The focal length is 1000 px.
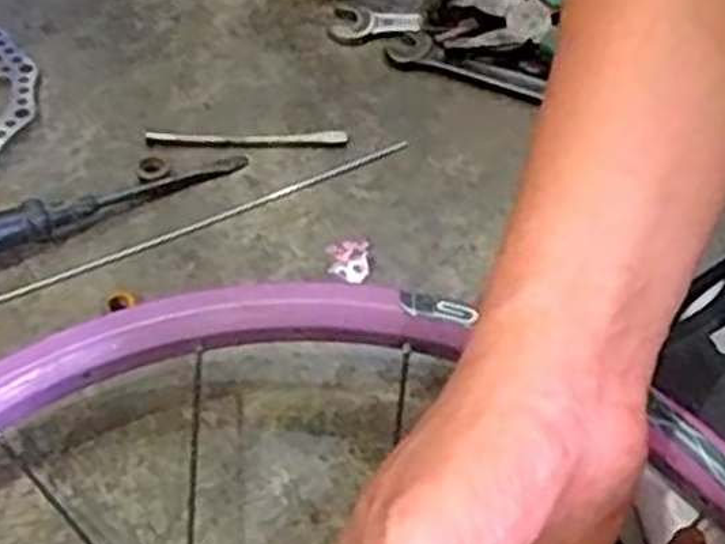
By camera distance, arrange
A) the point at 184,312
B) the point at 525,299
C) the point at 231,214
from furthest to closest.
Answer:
the point at 231,214, the point at 184,312, the point at 525,299

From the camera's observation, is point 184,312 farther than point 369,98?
No

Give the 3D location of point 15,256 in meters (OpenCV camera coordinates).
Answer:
(-0.163, -0.007, 0.474)

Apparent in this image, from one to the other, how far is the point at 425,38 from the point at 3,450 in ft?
1.062

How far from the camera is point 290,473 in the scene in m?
0.422

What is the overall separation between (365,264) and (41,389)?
16.8 centimetres

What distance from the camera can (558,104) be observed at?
30.1cm

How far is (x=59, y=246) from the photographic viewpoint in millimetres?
485

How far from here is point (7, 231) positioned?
469 millimetres

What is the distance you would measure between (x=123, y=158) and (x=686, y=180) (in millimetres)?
327

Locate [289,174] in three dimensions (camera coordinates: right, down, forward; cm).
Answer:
(-3.8, -5.1, 52.0)

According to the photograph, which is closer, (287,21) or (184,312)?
(184,312)

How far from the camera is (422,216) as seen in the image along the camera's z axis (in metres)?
0.508

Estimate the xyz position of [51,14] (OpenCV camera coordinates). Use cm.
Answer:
(-18.1, -15.0, 58.2)

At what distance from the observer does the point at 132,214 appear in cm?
49.9

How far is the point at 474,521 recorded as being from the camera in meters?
0.257

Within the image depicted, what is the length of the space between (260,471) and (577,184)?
7.94 inches

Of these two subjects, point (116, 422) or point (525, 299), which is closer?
point (525, 299)

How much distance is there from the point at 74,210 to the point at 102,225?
0.016m

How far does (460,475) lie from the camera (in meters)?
0.262

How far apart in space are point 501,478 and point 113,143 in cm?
34.0

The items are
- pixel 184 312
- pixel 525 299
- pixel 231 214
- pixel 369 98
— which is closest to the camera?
pixel 525 299

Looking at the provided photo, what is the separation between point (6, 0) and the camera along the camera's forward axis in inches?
23.42
